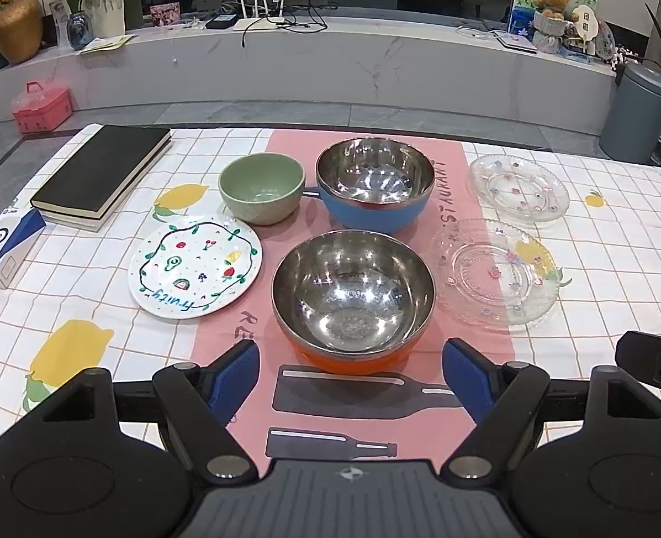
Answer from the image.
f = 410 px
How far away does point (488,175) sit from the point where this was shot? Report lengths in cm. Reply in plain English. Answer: Seen from the camera, point (488,175) lies at a depth of 53.5 cm.
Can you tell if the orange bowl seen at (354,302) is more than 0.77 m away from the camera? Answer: No.
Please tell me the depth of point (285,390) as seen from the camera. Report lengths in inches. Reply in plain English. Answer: Point (285,390) has a depth from the camera of 13.1 in.
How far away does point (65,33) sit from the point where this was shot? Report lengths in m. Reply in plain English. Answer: Seen from the camera, point (65,33) lies at a depth of 1.476 m.
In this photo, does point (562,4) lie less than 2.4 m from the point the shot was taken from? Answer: Yes.
